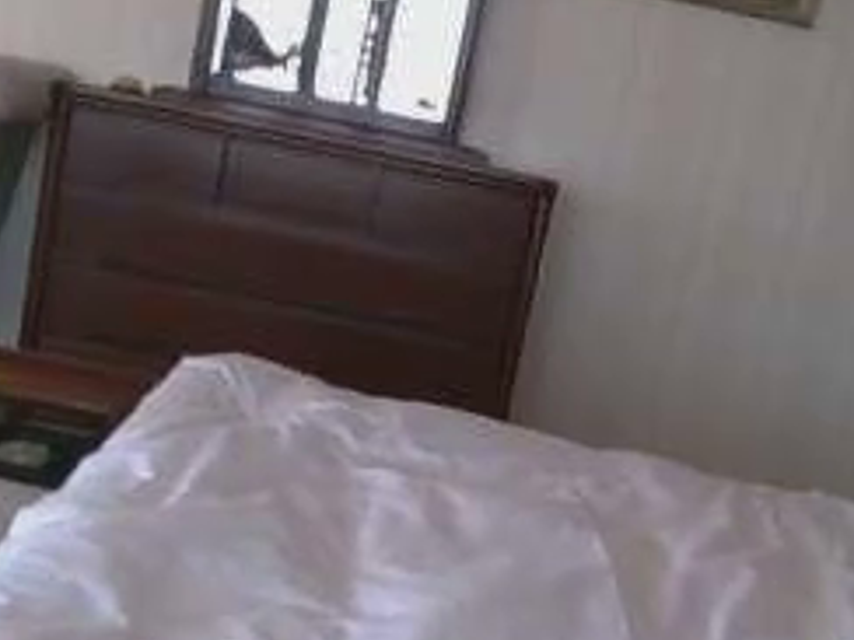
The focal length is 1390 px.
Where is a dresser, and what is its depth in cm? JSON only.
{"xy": [208, 225], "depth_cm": 305.3}
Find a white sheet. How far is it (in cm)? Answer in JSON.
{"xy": [474, 610], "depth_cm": 99.4}
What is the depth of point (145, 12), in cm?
337.3
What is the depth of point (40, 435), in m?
3.129
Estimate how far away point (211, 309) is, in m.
3.090
